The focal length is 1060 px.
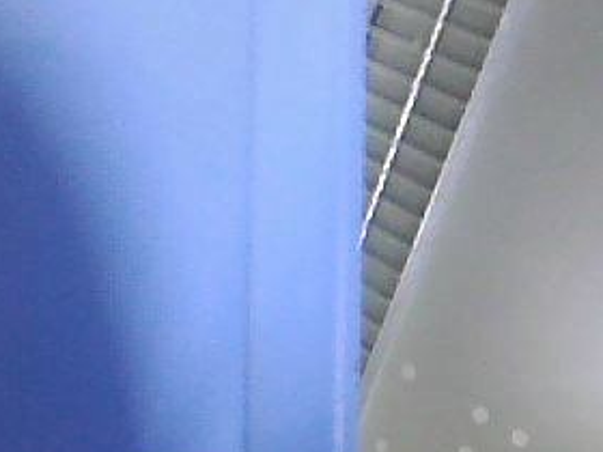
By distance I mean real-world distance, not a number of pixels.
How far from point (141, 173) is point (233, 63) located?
0.029 metres

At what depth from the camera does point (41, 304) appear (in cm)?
20.8

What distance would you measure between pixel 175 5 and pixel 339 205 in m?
0.096

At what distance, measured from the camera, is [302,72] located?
104 mm

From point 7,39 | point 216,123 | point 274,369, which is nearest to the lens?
point 274,369

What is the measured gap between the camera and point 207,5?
0.182 m

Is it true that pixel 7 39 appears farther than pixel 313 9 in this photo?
Yes

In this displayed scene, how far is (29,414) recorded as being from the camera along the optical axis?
8.16 inches

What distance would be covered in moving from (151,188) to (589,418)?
94.9 cm

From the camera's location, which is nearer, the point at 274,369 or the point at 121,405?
the point at 274,369

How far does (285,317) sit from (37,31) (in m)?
0.124

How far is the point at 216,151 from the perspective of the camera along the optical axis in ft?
0.593

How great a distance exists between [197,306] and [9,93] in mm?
60

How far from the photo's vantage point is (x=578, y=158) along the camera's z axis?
1080 millimetres

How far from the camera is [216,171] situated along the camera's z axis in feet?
0.595

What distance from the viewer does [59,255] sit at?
206mm

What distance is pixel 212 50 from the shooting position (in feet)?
0.594

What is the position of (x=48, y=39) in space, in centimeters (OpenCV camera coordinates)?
(-4.8, -3.5, 20.3)

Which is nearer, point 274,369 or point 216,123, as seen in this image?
point 274,369

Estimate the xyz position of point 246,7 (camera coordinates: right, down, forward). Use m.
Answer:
(-0.009, -0.036, 0.177)

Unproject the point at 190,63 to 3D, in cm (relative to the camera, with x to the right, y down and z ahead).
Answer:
(-1.9, -2.8, 18.4)

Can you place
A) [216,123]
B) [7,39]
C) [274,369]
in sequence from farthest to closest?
1. [7,39]
2. [216,123]
3. [274,369]

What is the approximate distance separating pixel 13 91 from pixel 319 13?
4.69 inches
